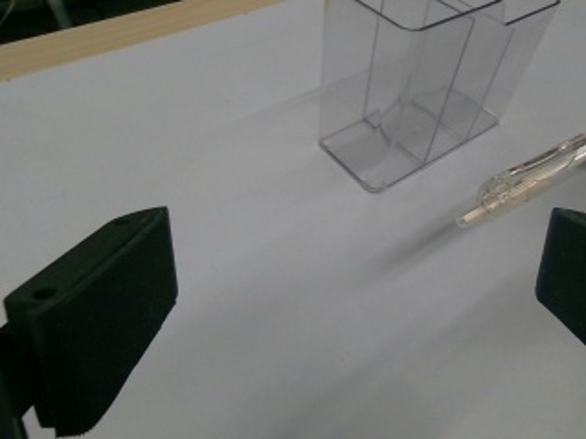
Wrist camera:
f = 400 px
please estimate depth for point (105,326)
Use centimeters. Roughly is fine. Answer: 7
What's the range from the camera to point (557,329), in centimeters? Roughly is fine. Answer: 18
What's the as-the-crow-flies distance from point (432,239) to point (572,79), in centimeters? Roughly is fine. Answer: 22
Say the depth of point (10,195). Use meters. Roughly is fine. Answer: 0.25
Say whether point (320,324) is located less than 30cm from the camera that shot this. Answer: Yes.
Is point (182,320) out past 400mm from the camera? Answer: No.
